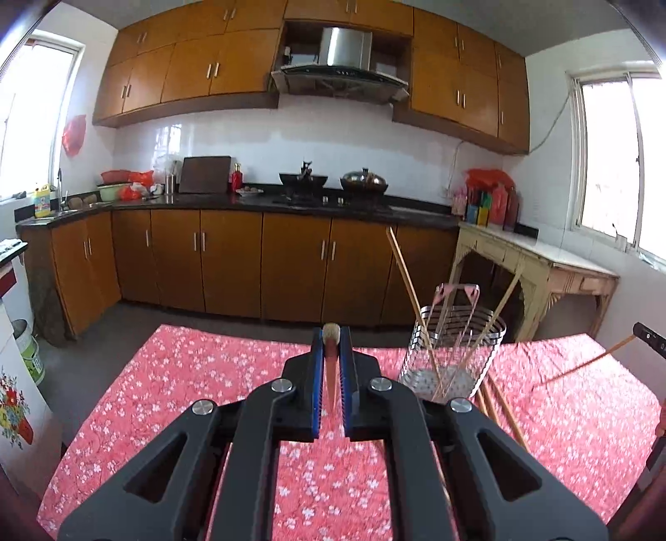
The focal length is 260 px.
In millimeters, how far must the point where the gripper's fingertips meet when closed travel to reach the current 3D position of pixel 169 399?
291

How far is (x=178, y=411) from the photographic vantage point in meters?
0.251

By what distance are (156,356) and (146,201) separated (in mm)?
1522

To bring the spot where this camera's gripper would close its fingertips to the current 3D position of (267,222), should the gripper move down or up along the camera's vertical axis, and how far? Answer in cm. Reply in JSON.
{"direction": "up", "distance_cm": 29.4}

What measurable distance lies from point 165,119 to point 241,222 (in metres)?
1.353

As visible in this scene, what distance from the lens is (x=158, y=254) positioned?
1329 millimetres

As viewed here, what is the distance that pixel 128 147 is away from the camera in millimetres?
1546

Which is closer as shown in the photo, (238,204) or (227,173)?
(238,204)

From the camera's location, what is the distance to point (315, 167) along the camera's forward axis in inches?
69.38

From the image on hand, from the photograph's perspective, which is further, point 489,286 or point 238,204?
point 489,286

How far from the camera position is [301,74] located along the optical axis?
46.36 inches

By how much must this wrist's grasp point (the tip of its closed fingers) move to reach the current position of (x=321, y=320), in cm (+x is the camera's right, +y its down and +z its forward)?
(-6.6, 27.2, 142.9)

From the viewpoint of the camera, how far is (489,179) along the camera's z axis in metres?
1.655

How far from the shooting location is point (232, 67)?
3.788 ft

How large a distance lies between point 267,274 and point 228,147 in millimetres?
1066

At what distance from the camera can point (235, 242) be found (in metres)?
1.349

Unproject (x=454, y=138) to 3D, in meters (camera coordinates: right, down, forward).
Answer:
(1.001, -1.078, 1.731)

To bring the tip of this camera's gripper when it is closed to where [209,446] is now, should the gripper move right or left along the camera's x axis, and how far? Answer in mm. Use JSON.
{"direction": "left", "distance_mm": 31}

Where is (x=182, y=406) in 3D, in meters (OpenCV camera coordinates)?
(-0.197, 0.178, 0.261)

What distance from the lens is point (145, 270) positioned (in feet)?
4.453

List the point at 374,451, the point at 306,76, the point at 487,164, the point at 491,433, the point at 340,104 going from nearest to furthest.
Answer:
the point at 491,433, the point at 374,451, the point at 306,76, the point at 340,104, the point at 487,164

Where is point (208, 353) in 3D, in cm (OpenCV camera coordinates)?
(-20.4, 13.5, 37.2)

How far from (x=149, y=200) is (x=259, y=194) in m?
0.797

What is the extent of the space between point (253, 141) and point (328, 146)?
558mm

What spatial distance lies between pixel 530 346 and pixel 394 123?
1.777m

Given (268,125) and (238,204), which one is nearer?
(238,204)

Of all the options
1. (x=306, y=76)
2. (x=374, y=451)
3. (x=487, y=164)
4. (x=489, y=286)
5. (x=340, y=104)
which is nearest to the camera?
(x=374, y=451)
